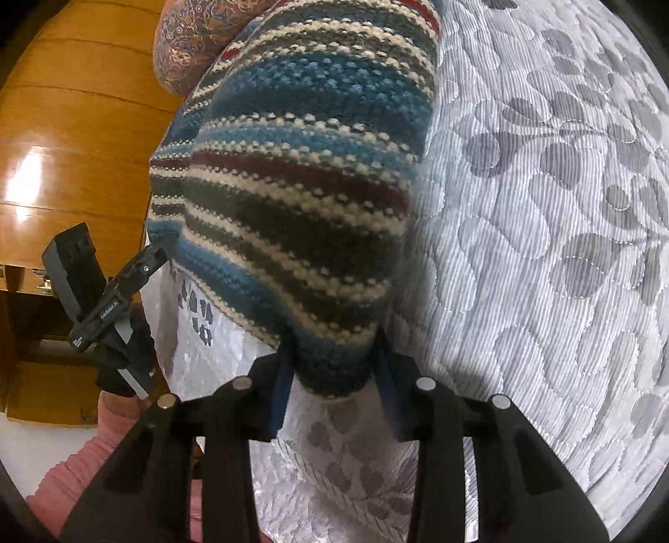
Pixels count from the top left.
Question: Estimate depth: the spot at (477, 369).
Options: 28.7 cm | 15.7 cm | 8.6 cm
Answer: 8.6 cm

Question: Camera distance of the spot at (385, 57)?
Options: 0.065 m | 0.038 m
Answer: 0.065 m

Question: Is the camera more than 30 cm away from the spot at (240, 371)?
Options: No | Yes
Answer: No

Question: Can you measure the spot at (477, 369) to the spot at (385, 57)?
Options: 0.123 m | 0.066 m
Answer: 0.123 m

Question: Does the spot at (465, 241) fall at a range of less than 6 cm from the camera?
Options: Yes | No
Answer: No

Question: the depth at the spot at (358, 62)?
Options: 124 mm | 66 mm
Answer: 66 mm

